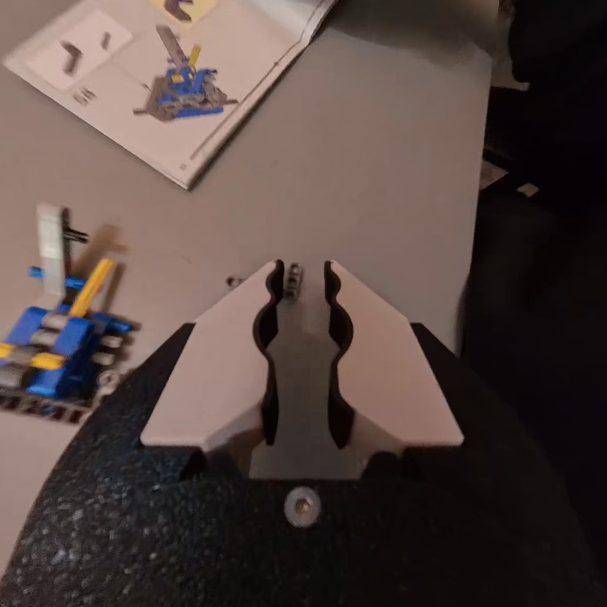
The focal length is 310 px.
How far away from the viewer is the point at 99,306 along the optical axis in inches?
6.05

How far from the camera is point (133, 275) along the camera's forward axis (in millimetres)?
159

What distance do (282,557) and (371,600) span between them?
0.042ft

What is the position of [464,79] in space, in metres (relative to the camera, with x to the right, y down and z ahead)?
(0.125, -0.175, 0.231)

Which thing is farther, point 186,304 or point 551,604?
point 186,304

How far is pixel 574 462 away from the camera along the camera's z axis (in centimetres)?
15.9

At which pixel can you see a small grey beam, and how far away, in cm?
[295,281], 17.8 cm

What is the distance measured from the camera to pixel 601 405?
6.18 inches

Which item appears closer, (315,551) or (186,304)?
(315,551)

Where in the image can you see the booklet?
[162, 62]

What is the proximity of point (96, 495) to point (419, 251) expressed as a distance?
0.196 metres

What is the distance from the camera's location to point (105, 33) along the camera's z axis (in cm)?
16.9

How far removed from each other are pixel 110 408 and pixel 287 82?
213mm

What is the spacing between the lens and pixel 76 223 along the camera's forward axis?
0.512 feet

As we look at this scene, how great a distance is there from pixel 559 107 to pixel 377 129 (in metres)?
0.157

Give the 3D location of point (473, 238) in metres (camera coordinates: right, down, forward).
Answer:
(0.130, -0.051, 0.230)

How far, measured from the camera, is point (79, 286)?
143 mm

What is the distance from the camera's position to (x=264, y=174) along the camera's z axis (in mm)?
183

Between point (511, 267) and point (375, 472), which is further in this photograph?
point (511, 267)
